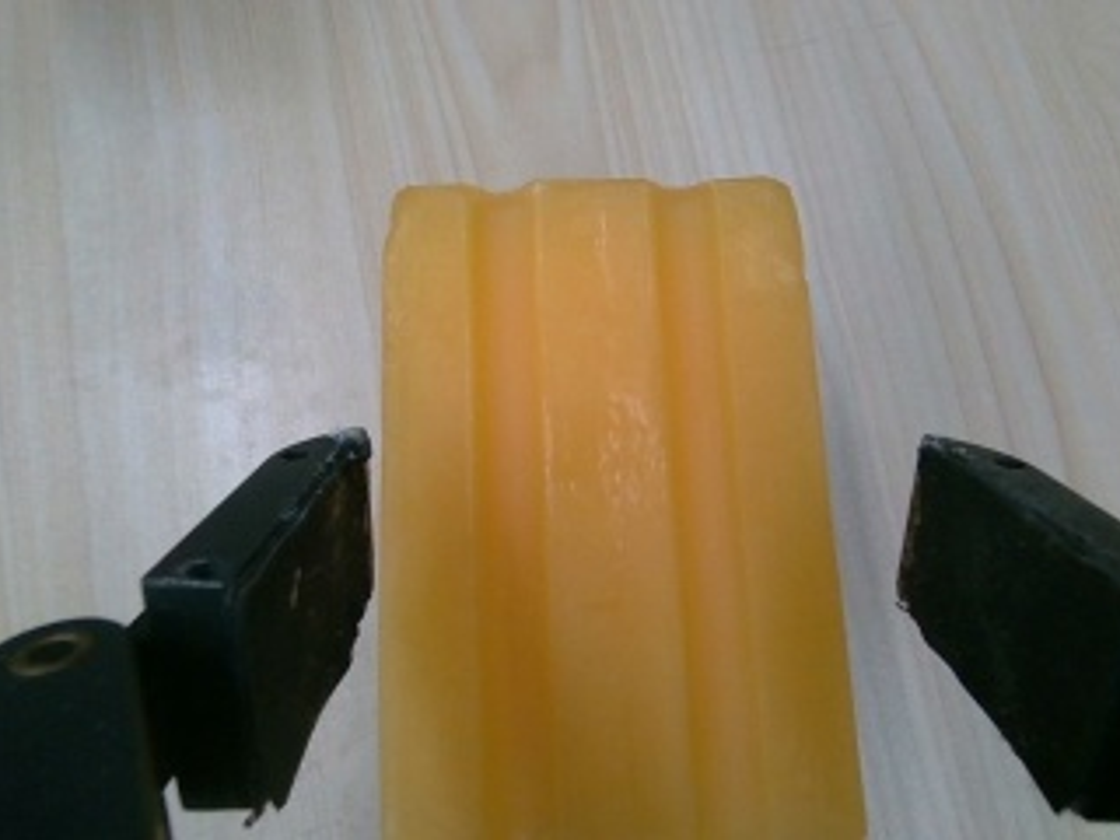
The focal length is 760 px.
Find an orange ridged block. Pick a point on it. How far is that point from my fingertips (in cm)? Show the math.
Where the fingertips would meet: at (622, 463), depth ≈ 11.2 cm
Orange ridged block: at (617, 680), depth ≈ 11.3 cm
Forward = object depth - fingertip depth = 11.3 - 11.2 = 0.1 cm
Right of the fingertips ≈ -0.1 cm
Down from the fingertips ≈ 3.2 cm
Distance = sqrt(forward^2 + right^2 + down^2) = sqrt(0.1^2 + (-0.1)^2 + 3.2^2) = 3.2 cm
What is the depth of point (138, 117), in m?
0.230
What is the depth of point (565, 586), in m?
0.116
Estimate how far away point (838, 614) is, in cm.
11.7
